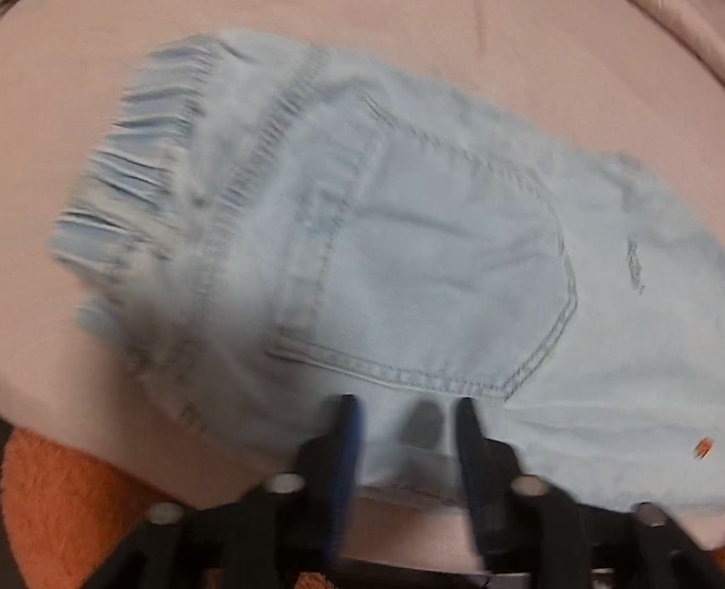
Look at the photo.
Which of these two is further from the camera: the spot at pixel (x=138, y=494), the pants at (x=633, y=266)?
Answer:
pants at (x=633, y=266)
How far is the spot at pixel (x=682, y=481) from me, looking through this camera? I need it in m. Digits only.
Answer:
0.138
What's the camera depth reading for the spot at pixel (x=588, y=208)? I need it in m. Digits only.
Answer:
0.173
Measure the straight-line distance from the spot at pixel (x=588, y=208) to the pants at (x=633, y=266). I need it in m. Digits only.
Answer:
0.037
